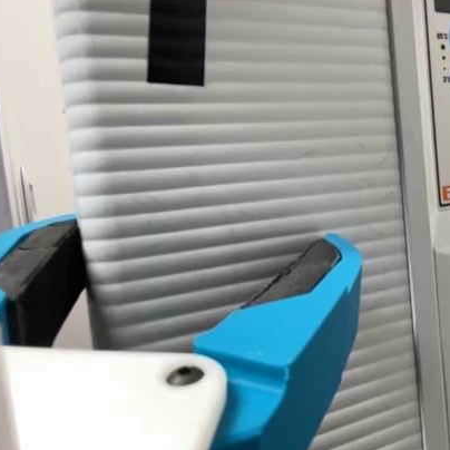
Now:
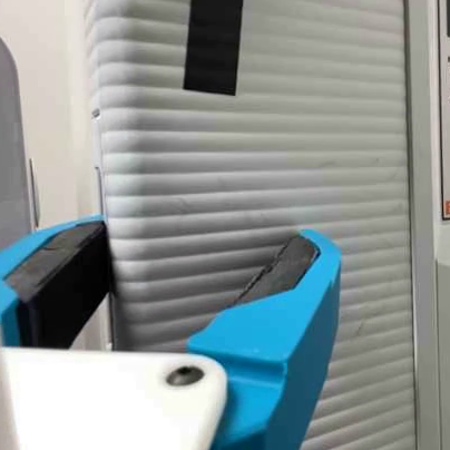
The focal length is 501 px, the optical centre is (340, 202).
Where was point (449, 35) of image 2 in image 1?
[437, 10]
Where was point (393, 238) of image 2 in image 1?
[386, 228]
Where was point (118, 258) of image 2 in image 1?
[91, 260]
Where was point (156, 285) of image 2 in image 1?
[130, 286]
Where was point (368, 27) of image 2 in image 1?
[345, 6]
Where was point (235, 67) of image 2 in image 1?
[202, 56]
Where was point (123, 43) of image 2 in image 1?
[81, 38]
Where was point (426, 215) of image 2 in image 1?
[420, 202]
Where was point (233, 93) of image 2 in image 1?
[201, 83]
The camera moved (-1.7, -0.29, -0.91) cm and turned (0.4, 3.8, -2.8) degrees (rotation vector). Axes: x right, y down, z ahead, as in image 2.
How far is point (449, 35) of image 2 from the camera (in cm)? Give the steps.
In image 1: (437, 10)
Lens distortion: small
With the camera's turn undone = (437, 10) rotated by (-0.4, -3.8, 2.8) degrees = (412, 20)
Disparity in x = 412 - 449 = -37 px
Pixels from centre = 412 - 340 = 72 px
Depth = (focal length * move right - pixels from centre * move ahead) / disparity = (501 * (-1.7) - 72 * (-0.91)) / (-37) = (-851.7 - (-65.52)) / (-37) = -786.18 / (-37) = 21.2 cm
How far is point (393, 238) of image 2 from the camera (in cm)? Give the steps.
In image 1: (386, 228)
Lens distortion: small
With the camera's turn undone = (386, 228) rotated by (-0.4, -3.8, 2.8) degrees = (351, 233)
Disparity in x = 351 - 393 = -42 px
Pixels from centre = 351 - 340 = 11 px
Depth = (focal length * move right - pixels from centre * move ahead) / disparity = (501 * (-1.7) - 11 * (-0.91)) / (-42) = (-851.7 - (-10.01)) / (-42) = -841.69 / (-42) = 20.0 cm
